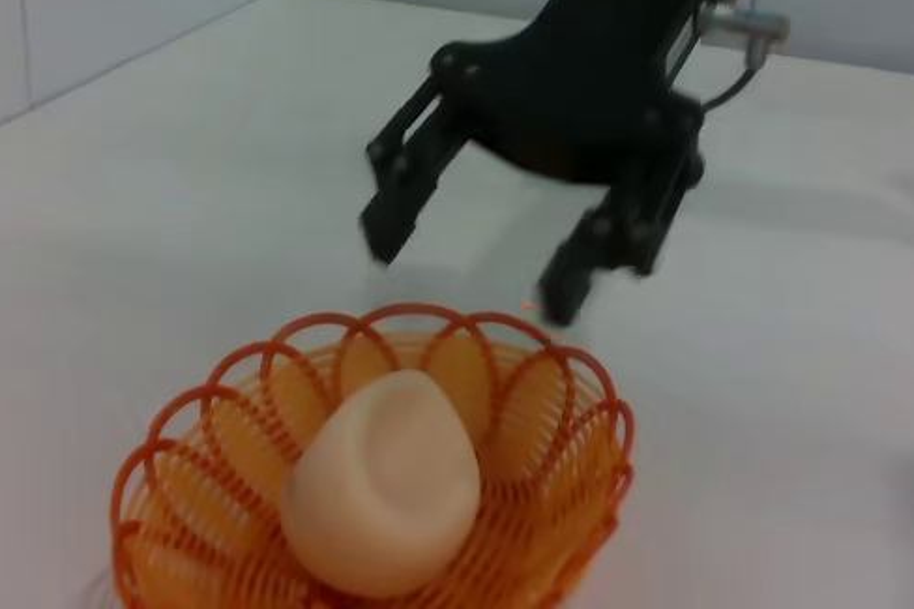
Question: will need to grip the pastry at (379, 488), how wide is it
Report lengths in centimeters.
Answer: 6.3

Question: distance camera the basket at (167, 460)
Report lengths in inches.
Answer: 13.2

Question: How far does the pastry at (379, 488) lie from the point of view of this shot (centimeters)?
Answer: 31.9

